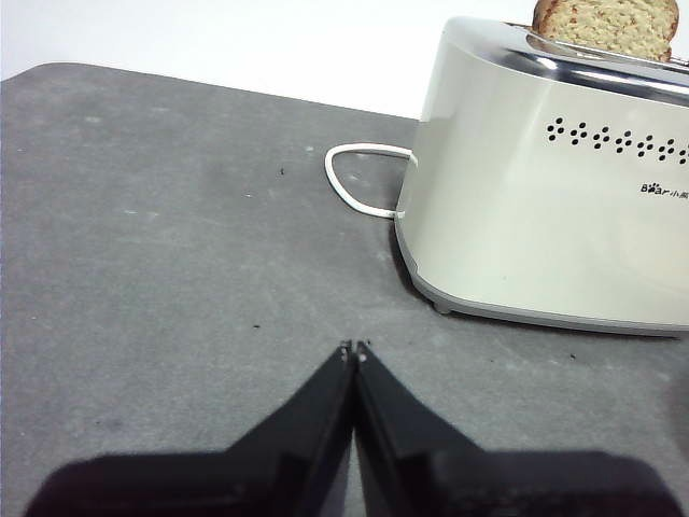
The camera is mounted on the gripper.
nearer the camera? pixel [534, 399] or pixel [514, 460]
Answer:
pixel [514, 460]
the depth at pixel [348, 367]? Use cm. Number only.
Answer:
11.2
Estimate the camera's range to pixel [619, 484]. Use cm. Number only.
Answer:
5.2
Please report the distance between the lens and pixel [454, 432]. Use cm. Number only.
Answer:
8.6
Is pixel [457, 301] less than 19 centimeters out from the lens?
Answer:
no
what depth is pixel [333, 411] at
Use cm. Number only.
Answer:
9.3
